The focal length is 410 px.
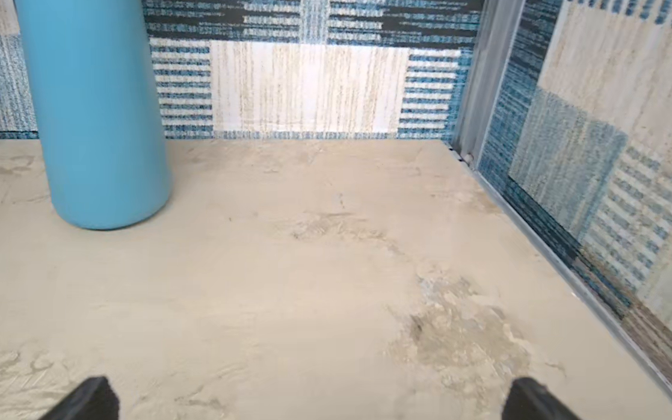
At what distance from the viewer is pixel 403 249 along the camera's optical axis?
0.364 meters

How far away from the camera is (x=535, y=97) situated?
475 millimetres

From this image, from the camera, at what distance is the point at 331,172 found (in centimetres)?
45.5

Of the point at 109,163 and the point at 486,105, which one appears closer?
the point at 109,163

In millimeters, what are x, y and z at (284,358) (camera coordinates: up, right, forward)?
(-87, -34, 264)

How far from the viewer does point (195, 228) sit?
353mm

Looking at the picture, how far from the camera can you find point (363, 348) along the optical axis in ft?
0.909

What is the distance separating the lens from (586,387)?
27.6 cm

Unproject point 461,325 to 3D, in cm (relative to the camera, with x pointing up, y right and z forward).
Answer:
(-7.5, 8.8, 30.4)

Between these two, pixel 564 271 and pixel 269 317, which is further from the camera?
pixel 564 271

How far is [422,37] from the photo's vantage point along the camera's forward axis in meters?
0.518

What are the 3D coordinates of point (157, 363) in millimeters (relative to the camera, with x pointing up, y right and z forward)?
(-87, -110, 250)

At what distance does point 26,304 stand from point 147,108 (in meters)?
0.156

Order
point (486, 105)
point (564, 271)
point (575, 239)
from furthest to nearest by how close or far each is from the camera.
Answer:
1. point (486, 105)
2. point (575, 239)
3. point (564, 271)

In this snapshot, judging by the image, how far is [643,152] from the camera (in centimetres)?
35.0

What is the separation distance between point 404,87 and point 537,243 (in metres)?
0.254

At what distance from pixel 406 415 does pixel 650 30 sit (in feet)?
1.110

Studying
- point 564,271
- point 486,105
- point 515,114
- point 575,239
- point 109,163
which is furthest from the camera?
point 486,105

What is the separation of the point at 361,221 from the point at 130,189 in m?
0.206

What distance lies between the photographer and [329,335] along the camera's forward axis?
282mm

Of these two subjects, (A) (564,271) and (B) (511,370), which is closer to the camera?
(B) (511,370)

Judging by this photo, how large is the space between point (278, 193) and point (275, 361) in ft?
0.602

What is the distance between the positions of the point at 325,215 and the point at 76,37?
241 millimetres
